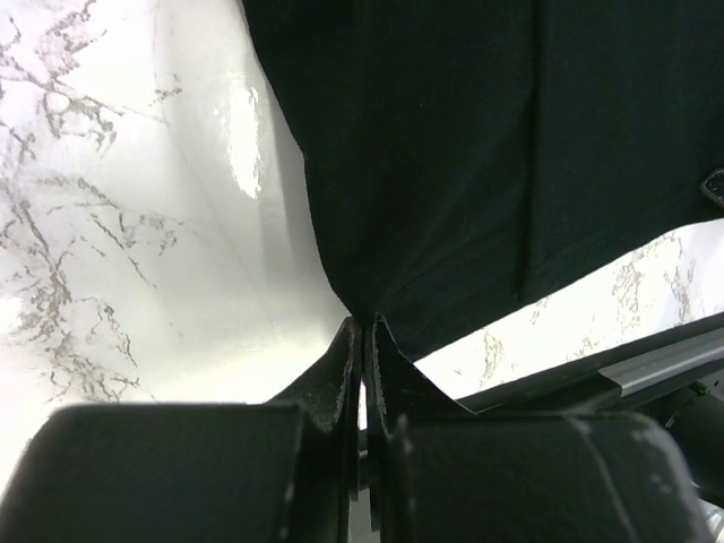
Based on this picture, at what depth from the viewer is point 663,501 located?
0.030 metres

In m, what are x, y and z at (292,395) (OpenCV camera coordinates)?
(-0.015, 0.023, 0.085)

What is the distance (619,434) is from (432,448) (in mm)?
14

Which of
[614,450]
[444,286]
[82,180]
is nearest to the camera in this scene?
[614,450]

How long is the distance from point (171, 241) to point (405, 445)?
0.109 metres

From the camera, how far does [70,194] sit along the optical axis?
10.8cm

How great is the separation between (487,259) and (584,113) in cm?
6.8

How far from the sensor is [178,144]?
0.115 meters

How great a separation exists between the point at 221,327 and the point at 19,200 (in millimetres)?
63

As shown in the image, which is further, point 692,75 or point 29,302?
point 692,75

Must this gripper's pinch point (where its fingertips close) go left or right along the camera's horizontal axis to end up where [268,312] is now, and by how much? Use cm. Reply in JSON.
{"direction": "left", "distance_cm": 3.2}

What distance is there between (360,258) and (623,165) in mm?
133

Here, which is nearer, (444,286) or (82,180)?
(82,180)

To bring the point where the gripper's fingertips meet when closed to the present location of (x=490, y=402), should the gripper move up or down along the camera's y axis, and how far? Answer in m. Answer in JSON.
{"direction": "down", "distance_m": 0.050}

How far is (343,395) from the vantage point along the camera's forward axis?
8.4 cm

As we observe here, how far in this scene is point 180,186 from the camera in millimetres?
119

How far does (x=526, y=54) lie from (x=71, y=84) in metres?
0.136

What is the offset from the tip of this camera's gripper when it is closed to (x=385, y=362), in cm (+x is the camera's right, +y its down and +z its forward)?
(0.6, 0.2, -4.6)

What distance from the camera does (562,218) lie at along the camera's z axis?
0.191m

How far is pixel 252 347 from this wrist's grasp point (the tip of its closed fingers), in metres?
0.038

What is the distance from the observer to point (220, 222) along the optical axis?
12.9 centimetres

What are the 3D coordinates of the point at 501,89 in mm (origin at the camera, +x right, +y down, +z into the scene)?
(45, -62, 150)

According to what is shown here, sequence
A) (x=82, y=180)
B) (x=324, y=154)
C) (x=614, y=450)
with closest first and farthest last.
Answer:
(x=614, y=450)
(x=82, y=180)
(x=324, y=154)

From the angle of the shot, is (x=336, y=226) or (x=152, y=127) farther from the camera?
(x=336, y=226)

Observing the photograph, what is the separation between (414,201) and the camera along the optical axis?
0.493ft

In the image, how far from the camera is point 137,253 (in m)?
0.121

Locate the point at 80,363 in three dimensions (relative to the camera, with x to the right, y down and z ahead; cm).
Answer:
(-8.2, 2.6, 12.6)
